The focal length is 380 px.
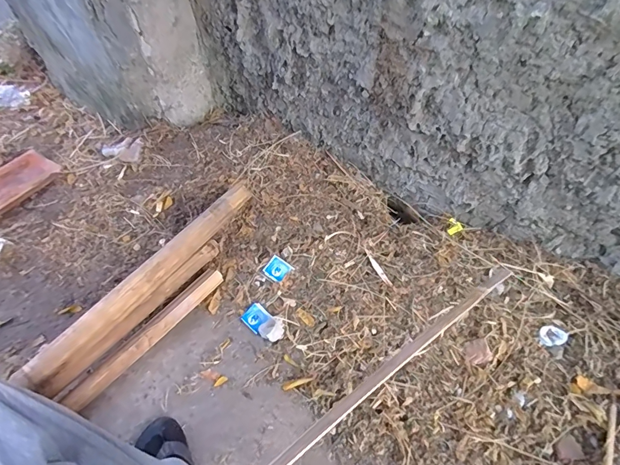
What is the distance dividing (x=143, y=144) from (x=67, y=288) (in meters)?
0.505

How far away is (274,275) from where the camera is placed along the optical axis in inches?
39.71

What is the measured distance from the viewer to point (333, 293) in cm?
96.1

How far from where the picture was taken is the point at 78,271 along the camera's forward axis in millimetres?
1056

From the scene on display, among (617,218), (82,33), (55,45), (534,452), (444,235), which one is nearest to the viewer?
(534,452)

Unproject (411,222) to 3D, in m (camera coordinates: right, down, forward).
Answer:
(0.298, -0.030, 1.111)

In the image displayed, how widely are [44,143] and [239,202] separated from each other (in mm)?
859

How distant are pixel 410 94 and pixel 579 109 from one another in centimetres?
35.1

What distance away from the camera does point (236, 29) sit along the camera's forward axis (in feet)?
3.678

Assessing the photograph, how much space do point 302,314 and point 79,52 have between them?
1.115 m

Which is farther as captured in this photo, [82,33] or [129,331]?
[82,33]

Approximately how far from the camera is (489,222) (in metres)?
1.020

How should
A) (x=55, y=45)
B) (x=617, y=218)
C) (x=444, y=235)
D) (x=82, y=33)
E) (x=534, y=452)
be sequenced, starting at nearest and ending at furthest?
1. (x=534, y=452)
2. (x=617, y=218)
3. (x=444, y=235)
4. (x=82, y=33)
5. (x=55, y=45)

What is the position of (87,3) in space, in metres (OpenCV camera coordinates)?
(-0.586, -0.606, 1.031)

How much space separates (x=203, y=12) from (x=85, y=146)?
0.607 m

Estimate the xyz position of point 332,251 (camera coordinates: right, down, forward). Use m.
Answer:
(0.061, 0.050, 1.025)

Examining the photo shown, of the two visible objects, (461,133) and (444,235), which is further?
(444,235)

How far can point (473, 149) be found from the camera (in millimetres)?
908

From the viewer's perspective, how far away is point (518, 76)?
2.510 ft

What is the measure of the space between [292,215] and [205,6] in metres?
0.662

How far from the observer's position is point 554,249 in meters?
0.949

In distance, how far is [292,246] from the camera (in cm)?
104.6

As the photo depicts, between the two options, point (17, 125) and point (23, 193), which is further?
point (17, 125)
